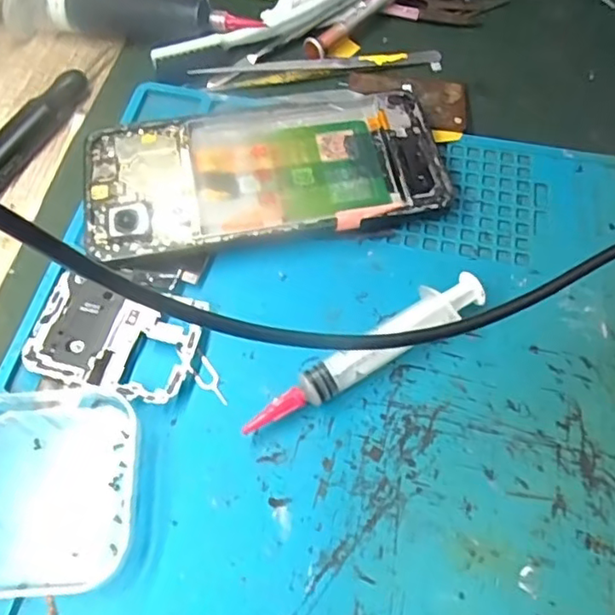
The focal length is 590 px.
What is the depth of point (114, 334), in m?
0.23
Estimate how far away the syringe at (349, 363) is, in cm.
22.9
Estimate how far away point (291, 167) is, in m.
0.27
